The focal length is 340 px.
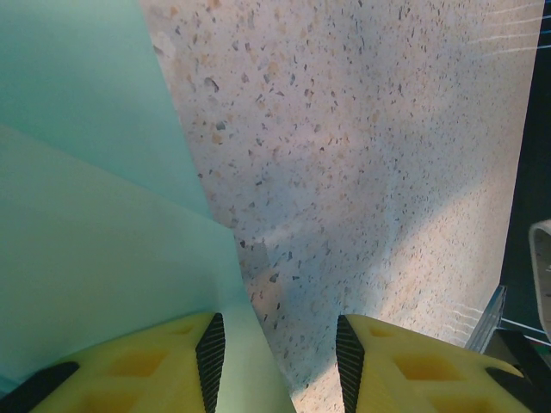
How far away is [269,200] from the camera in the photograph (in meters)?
0.108

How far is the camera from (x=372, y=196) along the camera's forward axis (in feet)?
0.521

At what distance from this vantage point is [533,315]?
0.533m

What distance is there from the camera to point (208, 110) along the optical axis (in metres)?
0.086

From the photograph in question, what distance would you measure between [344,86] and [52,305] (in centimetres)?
11.4

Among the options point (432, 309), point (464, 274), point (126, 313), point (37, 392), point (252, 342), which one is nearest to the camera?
point (37, 392)

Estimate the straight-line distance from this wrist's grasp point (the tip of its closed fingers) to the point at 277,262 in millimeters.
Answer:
27

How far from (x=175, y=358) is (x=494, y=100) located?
347mm

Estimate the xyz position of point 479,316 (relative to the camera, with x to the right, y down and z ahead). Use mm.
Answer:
(262, 142, 427)

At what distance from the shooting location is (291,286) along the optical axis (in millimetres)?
124

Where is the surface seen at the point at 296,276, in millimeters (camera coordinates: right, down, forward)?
(8, 26, 125)

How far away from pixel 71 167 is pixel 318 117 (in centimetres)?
8.2

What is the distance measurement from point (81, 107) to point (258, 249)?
0.210 ft

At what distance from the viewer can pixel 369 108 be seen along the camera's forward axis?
144mm

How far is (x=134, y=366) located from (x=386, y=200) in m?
0.138

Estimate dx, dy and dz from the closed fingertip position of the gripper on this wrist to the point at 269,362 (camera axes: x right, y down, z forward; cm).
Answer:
(-0.4, 2.2, 2.8)

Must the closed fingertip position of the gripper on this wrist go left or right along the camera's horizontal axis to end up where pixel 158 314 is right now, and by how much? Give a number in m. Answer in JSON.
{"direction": "left", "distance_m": 0.029}

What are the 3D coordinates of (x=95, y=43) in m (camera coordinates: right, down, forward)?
(-0.034, -0.031, 0.063)

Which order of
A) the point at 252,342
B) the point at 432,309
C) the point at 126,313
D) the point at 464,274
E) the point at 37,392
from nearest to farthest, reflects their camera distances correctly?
the point at 37,392, the point at 126,313, the point at 252,342, the point at 432,309, the point at 464,274

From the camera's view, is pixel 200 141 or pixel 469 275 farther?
pixel 469 275

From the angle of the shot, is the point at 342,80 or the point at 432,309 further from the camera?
the point at 432,309

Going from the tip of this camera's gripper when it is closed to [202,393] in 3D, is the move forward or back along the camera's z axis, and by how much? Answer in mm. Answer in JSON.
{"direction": "back", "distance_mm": 17}

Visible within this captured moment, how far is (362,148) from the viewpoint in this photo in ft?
0.475

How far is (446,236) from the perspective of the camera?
259 mm

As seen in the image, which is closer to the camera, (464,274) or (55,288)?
(55,288)

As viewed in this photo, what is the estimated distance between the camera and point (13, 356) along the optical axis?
60 millimetres
